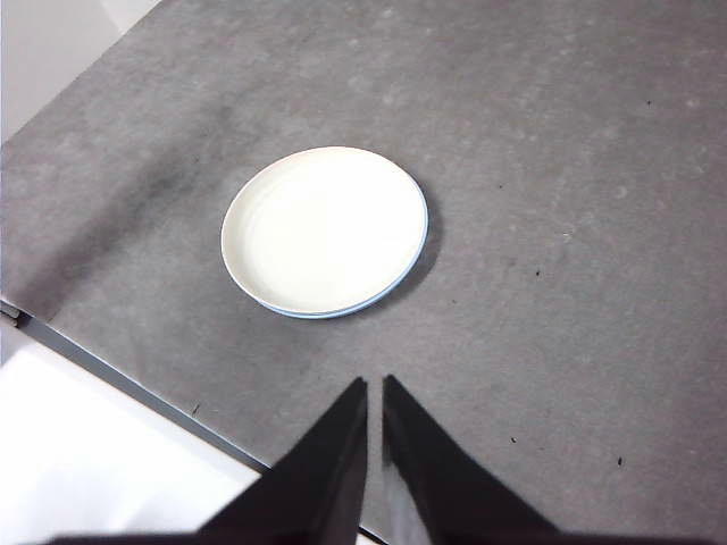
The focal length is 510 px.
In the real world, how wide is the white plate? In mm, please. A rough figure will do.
Roughly 194 mm
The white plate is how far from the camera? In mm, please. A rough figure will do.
Roughly 526 mm
